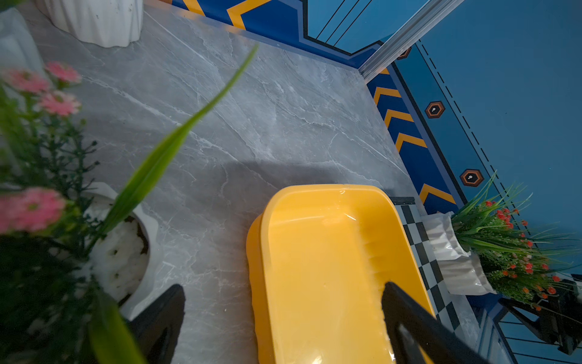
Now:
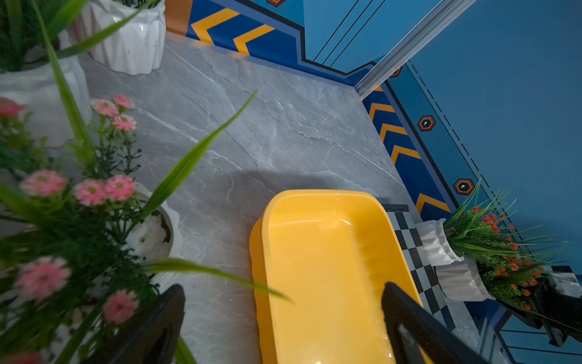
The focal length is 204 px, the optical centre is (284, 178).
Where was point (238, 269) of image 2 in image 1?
[233, 274]
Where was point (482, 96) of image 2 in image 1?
[497, 80]
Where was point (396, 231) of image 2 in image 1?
[404, 226]
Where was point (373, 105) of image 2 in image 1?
[378, 89]
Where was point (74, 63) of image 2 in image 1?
[16, 25]
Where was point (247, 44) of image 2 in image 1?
[243, 16]
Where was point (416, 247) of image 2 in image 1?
[423, 242]
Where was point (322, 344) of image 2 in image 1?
[326, 351]
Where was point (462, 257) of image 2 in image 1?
[469, 253]
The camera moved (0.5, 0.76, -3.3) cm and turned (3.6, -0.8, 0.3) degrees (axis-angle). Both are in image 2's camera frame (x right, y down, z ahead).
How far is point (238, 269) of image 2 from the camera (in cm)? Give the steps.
In image 1: (233, 274)
Lens distortion: small, but non-square pixels can throw off triangulation
Estimated depth ≈ 24.7 cm
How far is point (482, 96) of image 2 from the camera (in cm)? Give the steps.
In image 1: (497, 80)
Lens distortion: small, but non-square pixels can throw off triangulation
Estimated depth ≈ 52.6 cm
